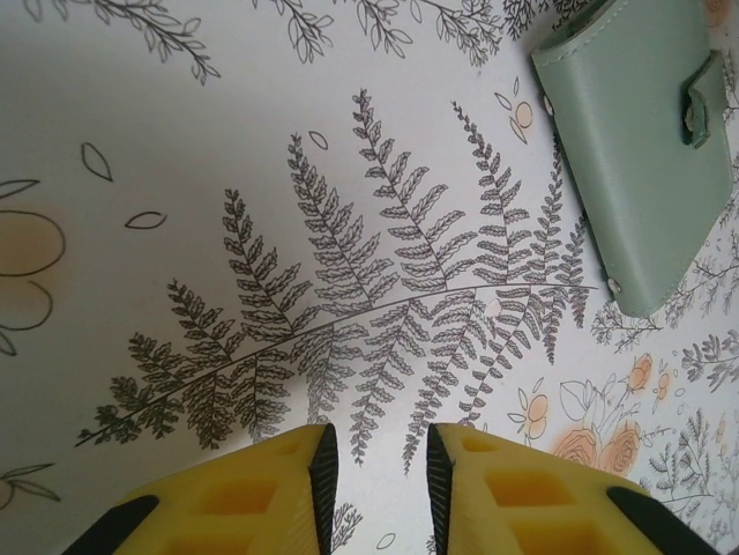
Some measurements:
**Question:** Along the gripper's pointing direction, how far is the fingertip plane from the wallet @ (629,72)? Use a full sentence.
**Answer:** The axial distance from the jaws to the wallet @ (629,72) is 77 mm.

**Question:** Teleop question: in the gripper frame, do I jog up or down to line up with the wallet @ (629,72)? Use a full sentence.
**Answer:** In the end effector's frame, the vertical direction toward the wallet @ (629,72) is up.

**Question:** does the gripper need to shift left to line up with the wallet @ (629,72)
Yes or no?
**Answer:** No.

